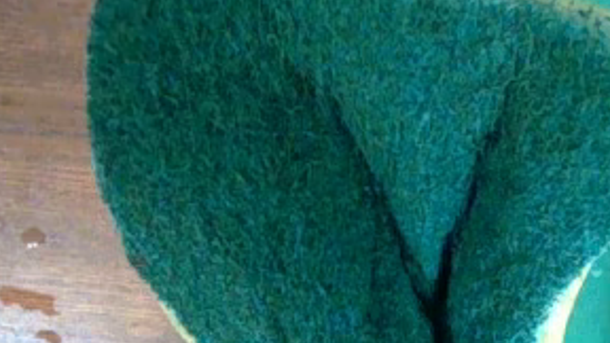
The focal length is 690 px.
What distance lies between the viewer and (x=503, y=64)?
8.1cm

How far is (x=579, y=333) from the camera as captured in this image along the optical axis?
0.293 metres

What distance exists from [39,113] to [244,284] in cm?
26.1

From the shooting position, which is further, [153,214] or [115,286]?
[115,286]

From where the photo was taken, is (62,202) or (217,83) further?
(62,202)

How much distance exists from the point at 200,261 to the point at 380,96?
30mm

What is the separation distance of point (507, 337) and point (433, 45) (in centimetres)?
3.6

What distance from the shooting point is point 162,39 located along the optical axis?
0.087 meters

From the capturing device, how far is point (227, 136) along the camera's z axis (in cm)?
8.6

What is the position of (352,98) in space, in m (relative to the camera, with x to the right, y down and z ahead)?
(0.006, -0.009, 0.084)

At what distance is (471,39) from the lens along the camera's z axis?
0.265 feet

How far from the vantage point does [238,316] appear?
87mm

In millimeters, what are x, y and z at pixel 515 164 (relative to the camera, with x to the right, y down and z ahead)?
(25, -1, 81)

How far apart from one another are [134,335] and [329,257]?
0.265 metres

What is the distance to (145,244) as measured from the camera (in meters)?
0.089

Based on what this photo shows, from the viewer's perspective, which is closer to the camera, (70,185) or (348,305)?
(348,305)

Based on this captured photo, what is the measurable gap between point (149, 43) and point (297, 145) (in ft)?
0.068

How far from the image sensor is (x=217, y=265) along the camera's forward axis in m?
0.087

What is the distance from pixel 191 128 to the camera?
0.087 metres

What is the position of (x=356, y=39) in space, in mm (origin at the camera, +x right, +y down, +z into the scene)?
(6, -15, 83)

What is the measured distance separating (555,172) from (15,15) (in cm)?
29.0
